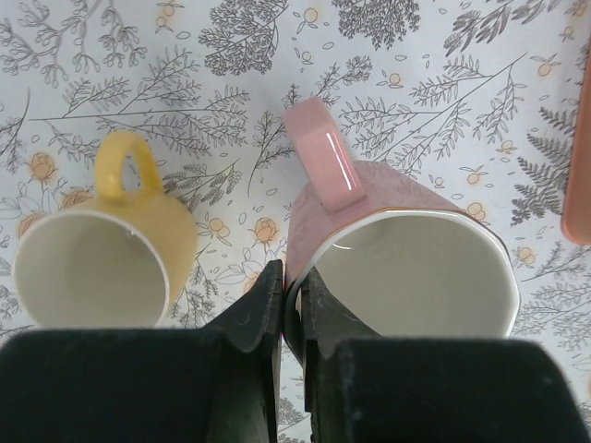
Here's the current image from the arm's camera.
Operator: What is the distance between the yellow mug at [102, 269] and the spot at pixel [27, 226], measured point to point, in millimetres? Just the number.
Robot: 94
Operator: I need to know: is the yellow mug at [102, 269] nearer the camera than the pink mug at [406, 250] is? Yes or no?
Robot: no
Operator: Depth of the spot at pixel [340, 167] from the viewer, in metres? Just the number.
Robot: 0.120
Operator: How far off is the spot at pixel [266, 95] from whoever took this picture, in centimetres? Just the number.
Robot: 25.5
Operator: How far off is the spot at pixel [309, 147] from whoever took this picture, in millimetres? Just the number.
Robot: 117
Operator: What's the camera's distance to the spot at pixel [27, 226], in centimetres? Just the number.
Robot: 27.8
